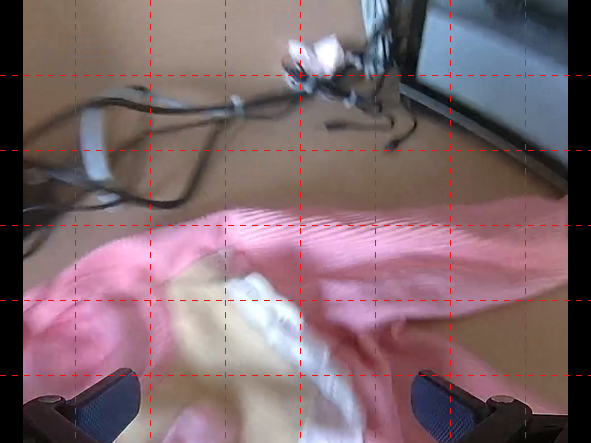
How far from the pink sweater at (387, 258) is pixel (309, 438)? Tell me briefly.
12.4 cm
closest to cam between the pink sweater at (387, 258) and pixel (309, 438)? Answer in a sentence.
Pixel (309, 438) is nearer the lens.
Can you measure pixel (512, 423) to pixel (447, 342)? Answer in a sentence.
I get 17.4 cm.
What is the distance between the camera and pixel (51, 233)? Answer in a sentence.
It's about 29.8 cm away.
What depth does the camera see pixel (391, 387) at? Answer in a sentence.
I'd estimate 20.5 cm.
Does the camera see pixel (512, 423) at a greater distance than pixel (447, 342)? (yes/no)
No.
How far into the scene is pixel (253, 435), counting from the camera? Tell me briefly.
About 17.1 cm from the camera.
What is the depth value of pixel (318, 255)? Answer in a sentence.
It's about 25.7 cm away.
